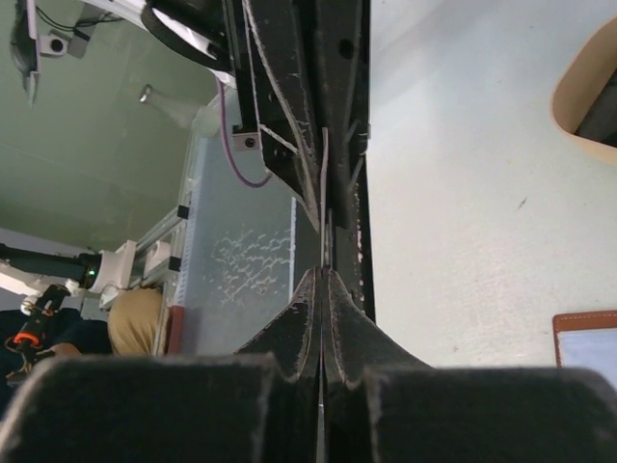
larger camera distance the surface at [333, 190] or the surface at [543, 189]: surface at [543, 189]
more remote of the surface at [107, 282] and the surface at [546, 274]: surface at [107, 282]
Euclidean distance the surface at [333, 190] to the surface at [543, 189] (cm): 23.6
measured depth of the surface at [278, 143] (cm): 22.0
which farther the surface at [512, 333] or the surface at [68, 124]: surface at [68, 124]
